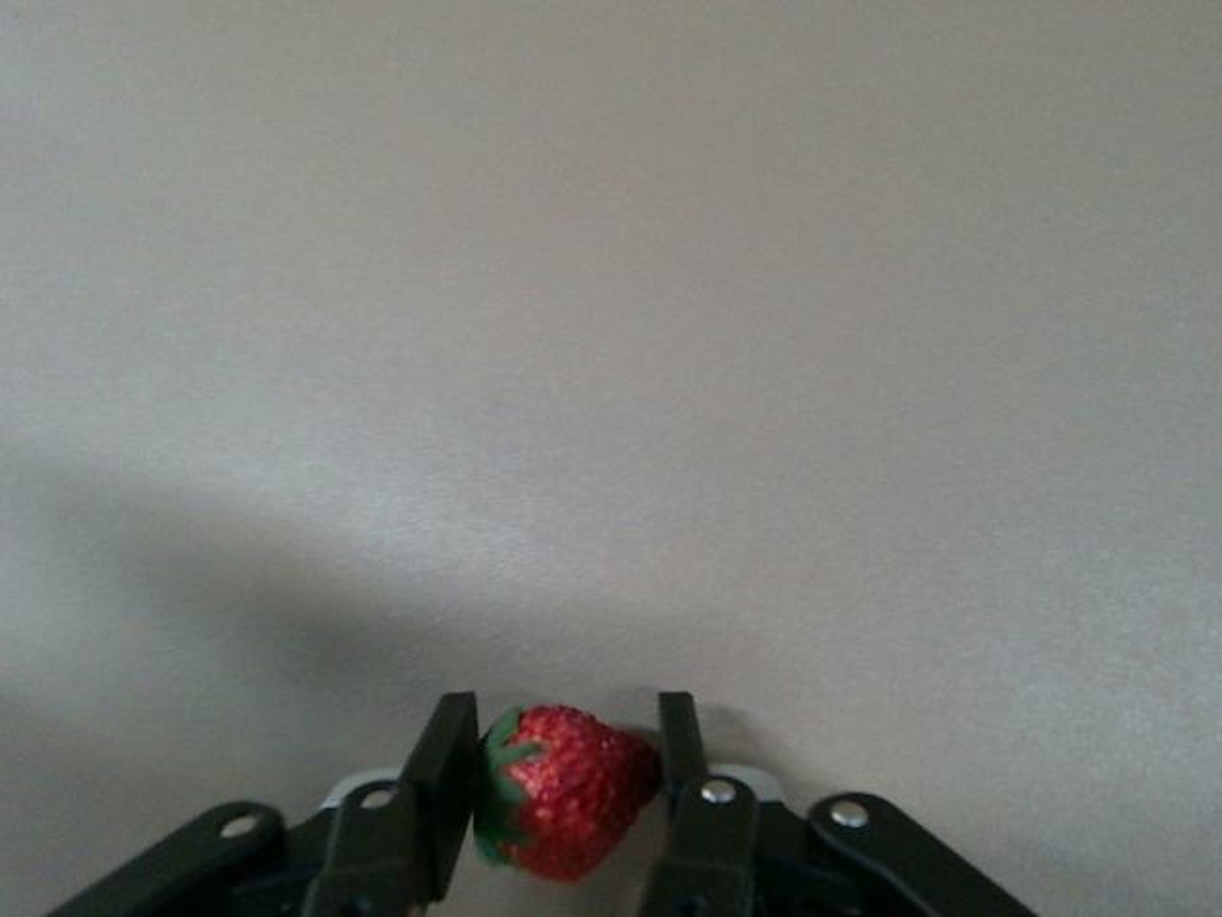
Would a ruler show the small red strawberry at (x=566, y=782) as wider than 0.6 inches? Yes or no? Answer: Yes.
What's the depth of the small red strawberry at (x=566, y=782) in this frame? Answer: 5.4 inches.
